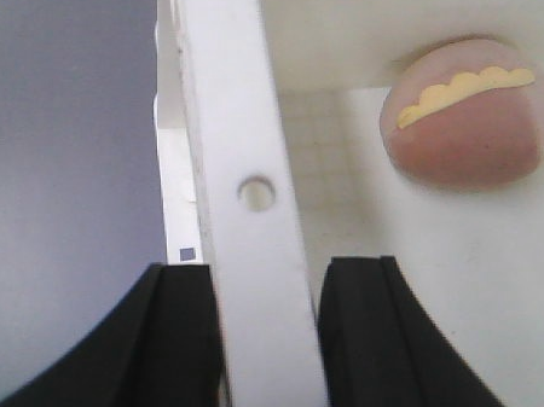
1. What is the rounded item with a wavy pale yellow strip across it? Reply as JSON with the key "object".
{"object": "pink bun-like item, possibly toy food"}
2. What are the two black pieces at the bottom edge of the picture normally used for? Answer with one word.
Gripping
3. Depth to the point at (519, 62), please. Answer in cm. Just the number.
29.6
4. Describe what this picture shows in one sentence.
Two black gripper fingers are positioned on either side of a white edge with a round hole in it, and a rounded pink object with a wavy pale yellow strip lies on a white surface to the right.
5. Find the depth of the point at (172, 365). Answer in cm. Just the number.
8.5
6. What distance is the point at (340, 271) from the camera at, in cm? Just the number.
10.0
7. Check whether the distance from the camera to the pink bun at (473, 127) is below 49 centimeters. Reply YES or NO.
YES
